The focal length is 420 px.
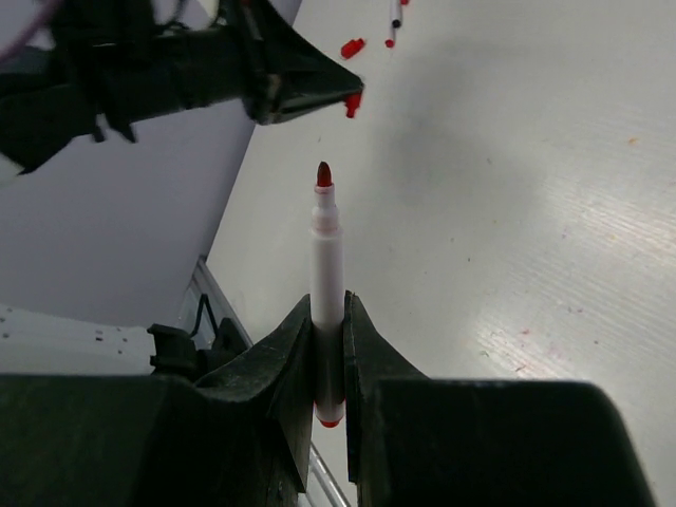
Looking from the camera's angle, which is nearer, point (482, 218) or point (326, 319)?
point (326, 319)

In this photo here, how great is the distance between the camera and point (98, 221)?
0.705 metres

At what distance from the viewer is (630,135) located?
28.0 centimetres

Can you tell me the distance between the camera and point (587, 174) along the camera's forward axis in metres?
0.297

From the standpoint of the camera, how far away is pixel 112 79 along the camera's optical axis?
29.3 centimetres

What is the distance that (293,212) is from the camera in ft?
1.953

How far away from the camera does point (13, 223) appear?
640 mm

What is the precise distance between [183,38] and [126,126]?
80 mm

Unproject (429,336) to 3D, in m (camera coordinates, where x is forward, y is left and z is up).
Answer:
(0.378, -0.076, -0.078)

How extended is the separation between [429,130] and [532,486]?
0.424 m

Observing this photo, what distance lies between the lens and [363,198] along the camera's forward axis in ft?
1.585

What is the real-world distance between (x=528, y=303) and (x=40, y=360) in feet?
1.540

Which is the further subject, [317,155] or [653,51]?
[317,155]

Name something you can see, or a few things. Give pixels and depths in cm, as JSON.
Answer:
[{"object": "loose red cap", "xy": [352, 48], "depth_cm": 54.0}, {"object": "white-barrelled red-tipped pen", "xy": [327, 254], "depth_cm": 10.1}]

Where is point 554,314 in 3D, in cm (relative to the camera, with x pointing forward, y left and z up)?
(29.8, -15.0, -4.6)

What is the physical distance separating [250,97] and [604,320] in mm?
313

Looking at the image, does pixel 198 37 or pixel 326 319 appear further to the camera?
pixel 198 37

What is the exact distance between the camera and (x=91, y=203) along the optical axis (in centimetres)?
68.8
